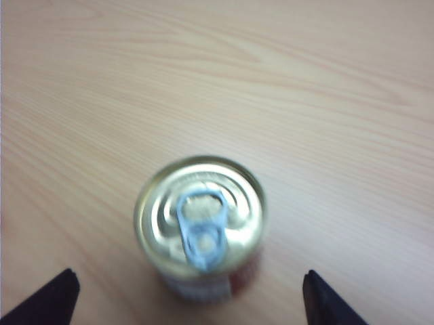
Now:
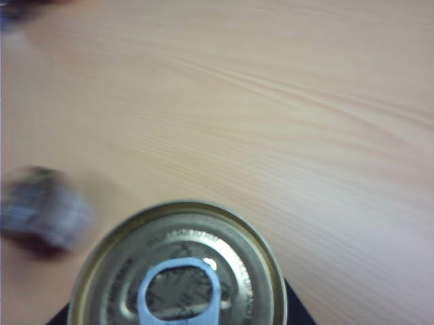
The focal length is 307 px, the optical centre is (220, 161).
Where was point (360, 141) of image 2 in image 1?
[225, 57]
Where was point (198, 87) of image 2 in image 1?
[85, 11]
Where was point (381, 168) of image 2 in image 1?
[237, 74]
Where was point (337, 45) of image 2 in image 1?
out of view
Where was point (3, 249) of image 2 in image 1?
out of view
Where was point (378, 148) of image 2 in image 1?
[237, 61]
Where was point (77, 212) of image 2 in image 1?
out of view
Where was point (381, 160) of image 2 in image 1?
[238, 69]
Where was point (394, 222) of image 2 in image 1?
[241, 108]
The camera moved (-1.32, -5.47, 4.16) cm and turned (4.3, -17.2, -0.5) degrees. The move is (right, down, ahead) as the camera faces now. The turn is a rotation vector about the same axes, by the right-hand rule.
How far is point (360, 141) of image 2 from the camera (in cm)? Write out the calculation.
Same point in image 1: (225, 57)
Lens distortion: small
Without the rotation = (225, 57) rotated by (-4.3, 17.2, 0.5) degrees = (320, 78)
Shift in y = 78 - 141 = -63 px
Pixels from centre = 78 - 161 = -83 px
Depth = (focal length * move down - pixels from centre * move ahead) / shift = (307 * (-5.47) - (-83) * 4.16) / (-63) = (-1679.29 - (-345.28)) / (-63) = -1334.01 / (-63) = 21.2 cm
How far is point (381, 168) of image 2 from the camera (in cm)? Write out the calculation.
Same point in image 1: (237, 74)
Lens distortion: small
Without the rotation = (237, 74) rotated by (-4.3, 17.2, 0.5) degrees = (333, 94)
Shift in y = 94 - 168 = -74 px
Pixels from centre = 94 - 161 = -67 px
Depth = (focal length * move down - pixels from centre * move ahead) / shift = (307 * (-5.47) - (-67) * 4.16) / (-74) = (-1679.29 - (-278.72)) / (-74) = -1400.57 / (-74) = 18.9 cm
